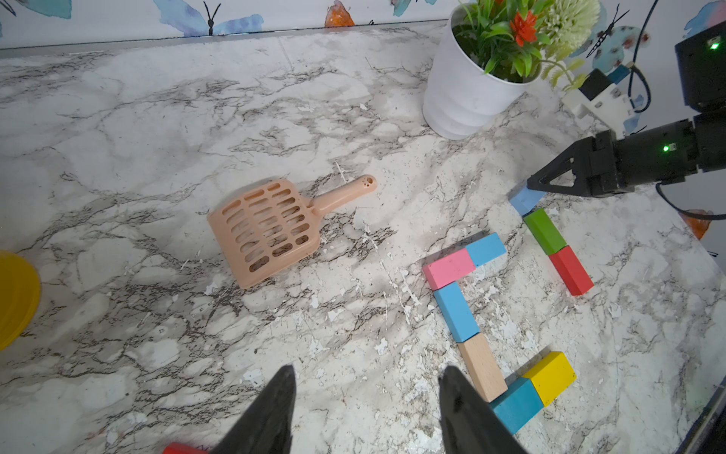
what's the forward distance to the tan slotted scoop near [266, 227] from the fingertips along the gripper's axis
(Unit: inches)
6.8 inches.
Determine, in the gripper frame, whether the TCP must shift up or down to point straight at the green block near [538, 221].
Down.
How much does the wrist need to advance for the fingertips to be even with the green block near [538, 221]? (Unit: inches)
10.7 inches.
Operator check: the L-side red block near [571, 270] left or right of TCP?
Right.
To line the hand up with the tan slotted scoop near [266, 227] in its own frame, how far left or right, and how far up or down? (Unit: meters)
0.104 meters left and 0.028 meters down.
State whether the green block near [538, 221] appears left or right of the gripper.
Right.
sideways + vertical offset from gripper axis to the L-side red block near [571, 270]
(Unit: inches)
11.2 inches right and 4.6 inches down.
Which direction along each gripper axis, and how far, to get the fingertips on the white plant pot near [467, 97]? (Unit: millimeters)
126 millimeters right, 85 millimeters up and 291 millimeters forward.
